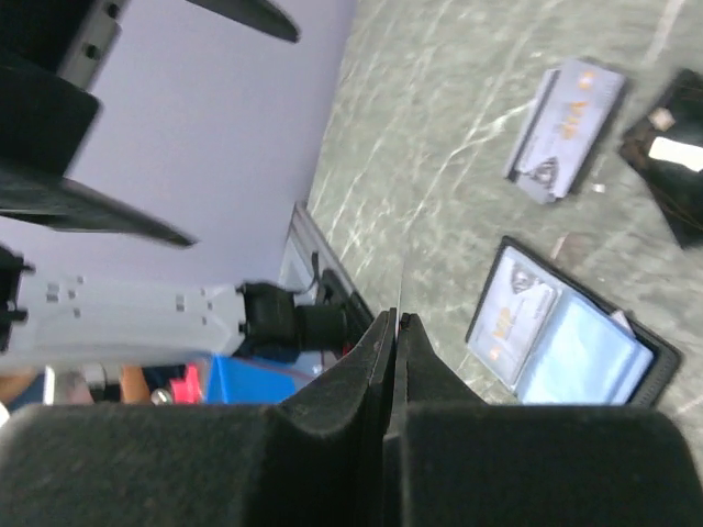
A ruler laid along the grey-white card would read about 3.9 inches.
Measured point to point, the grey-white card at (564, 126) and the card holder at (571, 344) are 5.9 inches apart.
